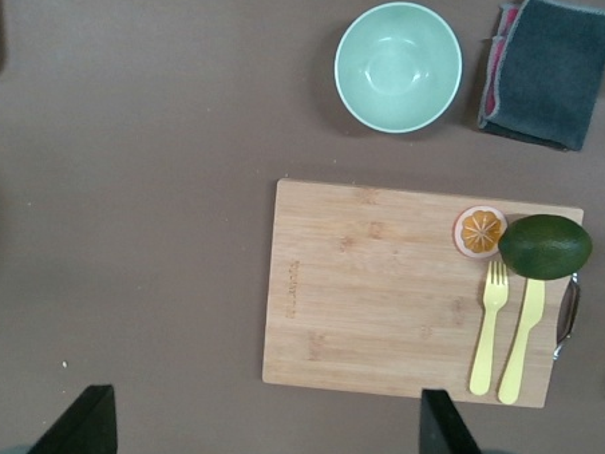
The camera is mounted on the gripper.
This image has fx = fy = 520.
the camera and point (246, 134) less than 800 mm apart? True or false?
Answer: true
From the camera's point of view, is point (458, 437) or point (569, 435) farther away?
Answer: point (569, 435)
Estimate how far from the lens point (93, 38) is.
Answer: about 538 mm
